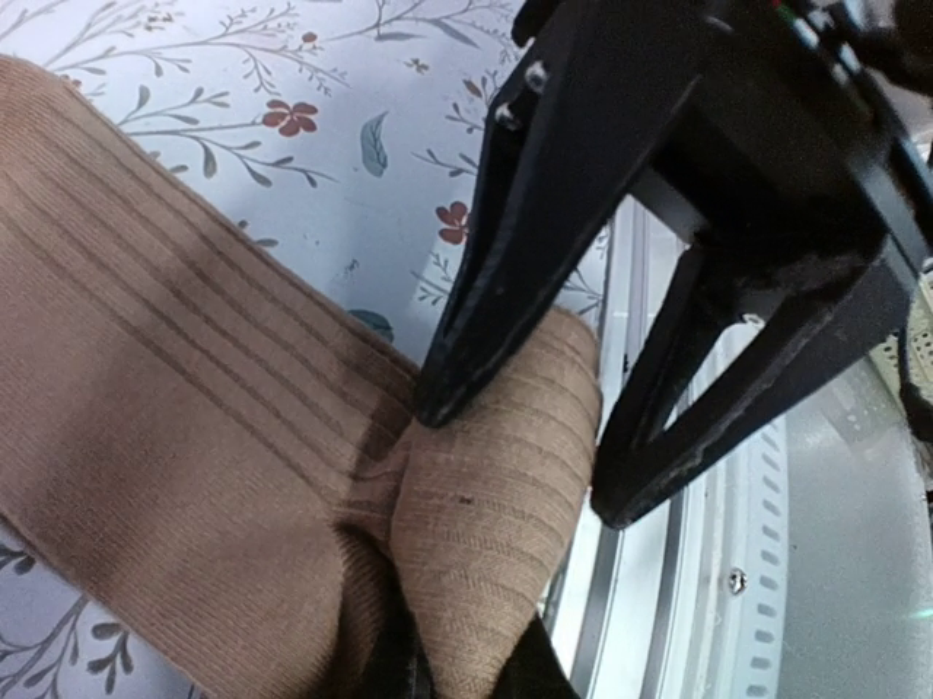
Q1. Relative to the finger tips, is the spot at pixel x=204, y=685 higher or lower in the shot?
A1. lower

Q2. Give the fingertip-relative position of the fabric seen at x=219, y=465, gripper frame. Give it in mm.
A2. left by 45, up by 32, forward by 2

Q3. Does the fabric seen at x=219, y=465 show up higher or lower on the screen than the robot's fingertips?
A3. higher

